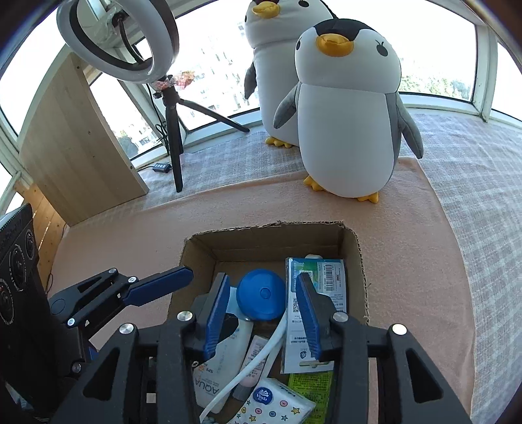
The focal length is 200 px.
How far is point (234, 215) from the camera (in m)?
0.287
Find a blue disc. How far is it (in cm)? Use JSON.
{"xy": [261, 298], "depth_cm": 17.3}
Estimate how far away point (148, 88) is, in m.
0.299
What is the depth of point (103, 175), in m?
0.364
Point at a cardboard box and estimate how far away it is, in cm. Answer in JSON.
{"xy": [199, 251], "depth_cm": 22.0}
